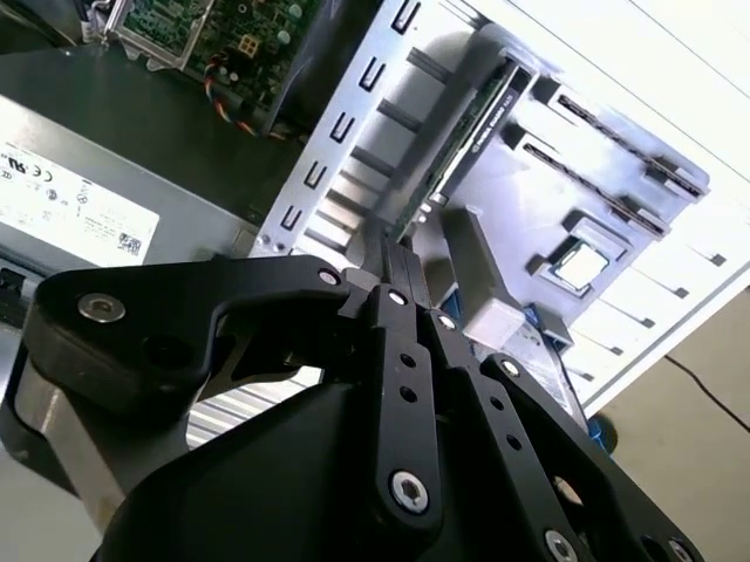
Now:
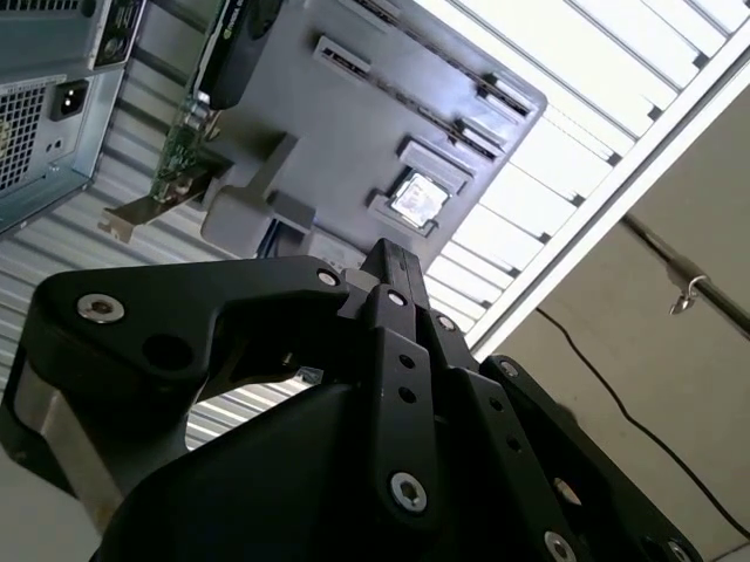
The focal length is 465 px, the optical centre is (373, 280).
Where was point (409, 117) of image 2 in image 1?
[585, 197]
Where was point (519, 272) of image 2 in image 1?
[654, 323]
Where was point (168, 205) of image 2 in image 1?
hidden
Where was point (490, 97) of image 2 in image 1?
[667, 181]
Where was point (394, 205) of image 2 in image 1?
[557, 271]
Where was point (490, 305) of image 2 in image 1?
[622, 352]
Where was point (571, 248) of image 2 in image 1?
[707, 302]
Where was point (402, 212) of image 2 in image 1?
[563, 277]
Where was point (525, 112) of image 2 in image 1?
[698, 194]
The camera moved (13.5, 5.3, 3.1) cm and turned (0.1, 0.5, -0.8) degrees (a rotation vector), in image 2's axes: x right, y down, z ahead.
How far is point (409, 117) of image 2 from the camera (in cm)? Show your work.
In image 1: (585, 197)
Lens distortion: small
Corrected for the turn = (585, 197) rotated by (-0.1, -0.5, 0.8) degrees = (581, 201)
Shift in x = 581 - 409 = 172 px
Pixels from centre = 581 - 373 = 208 px
Depth = (focal length · move right - pixels from centre · move ahead) / shift = (465 · 13.5 - 208 · 3.1) / 172 = (6277.5 - 644.8) / 172 = 5632.7 / 172 = 32.7 cm
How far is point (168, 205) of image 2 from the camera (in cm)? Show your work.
In image 1: hidden, so can't triangulate
Depth ≈ 28.7 cm
